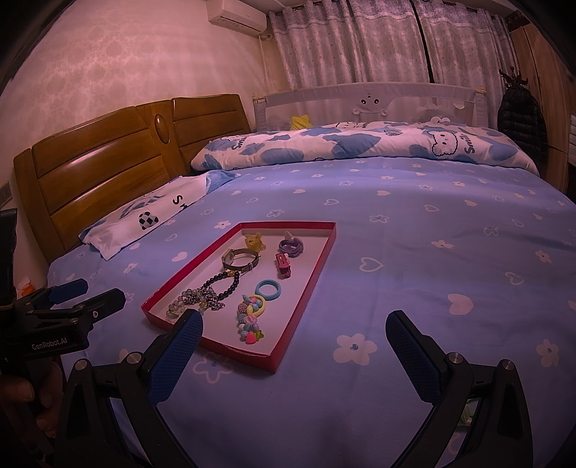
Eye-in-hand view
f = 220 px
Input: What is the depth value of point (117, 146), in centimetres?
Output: 73.0
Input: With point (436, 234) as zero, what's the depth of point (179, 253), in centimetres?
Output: 10.4
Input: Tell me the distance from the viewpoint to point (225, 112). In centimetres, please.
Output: 131.3
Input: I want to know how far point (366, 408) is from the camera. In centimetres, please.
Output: 13.8
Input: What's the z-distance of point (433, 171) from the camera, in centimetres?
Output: 63.7
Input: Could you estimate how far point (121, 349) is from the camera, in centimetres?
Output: 21.9
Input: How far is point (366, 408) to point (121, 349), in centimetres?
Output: 31.5
